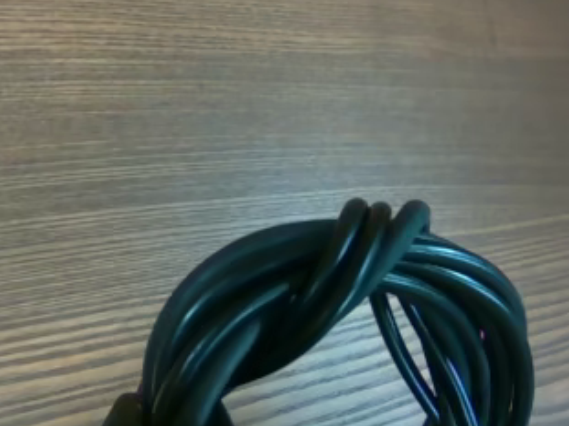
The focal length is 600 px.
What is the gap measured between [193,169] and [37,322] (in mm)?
108

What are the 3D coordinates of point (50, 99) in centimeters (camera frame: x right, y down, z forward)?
(-10.9, -5.3, 26.2)

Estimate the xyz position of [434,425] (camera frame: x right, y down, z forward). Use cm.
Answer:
(2.8, 4.1, 12.2)

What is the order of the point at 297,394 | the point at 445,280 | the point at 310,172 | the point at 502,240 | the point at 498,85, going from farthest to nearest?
the point at 498,85 → the point at 502,240 → the point at 310,172 → the point at 297,394 → the point at 445,280

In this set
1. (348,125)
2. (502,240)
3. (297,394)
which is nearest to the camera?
(297,394)

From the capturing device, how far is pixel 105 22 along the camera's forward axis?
28.6 centimetres

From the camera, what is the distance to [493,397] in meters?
0.127

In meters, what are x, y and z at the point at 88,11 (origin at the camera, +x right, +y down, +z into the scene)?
(-0.097, -0.100, 0.283)

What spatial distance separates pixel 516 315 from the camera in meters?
0.119

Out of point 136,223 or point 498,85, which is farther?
point 498,85

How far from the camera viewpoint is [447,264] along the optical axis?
109 mm

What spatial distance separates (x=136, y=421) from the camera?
0.262 ft

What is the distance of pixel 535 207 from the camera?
1.464 feet

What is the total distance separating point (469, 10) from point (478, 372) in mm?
383

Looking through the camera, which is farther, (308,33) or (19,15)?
(308,33)

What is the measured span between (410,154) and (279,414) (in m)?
0.181

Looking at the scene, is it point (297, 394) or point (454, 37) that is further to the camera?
point (454, 37)

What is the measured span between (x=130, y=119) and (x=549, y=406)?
32.3cm

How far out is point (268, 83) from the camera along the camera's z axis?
1.104 feet

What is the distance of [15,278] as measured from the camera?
9.40 inches

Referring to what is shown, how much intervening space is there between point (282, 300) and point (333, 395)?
0.248 m

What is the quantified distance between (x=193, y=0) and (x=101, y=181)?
0.386 ft

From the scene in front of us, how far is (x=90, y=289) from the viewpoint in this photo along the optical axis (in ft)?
0.843
